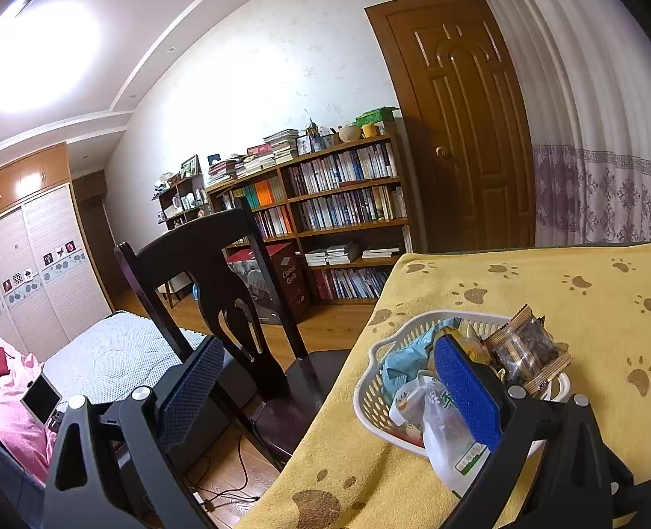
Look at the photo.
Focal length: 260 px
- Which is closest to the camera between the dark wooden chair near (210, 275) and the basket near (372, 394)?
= basket
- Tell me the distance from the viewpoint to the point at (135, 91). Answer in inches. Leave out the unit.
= 84.1
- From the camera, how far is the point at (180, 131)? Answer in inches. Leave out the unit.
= 90.6
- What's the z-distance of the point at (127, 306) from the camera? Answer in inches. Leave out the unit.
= 111.9
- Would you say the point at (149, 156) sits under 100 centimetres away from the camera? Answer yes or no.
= No.
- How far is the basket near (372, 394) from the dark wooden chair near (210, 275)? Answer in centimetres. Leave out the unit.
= 51.1
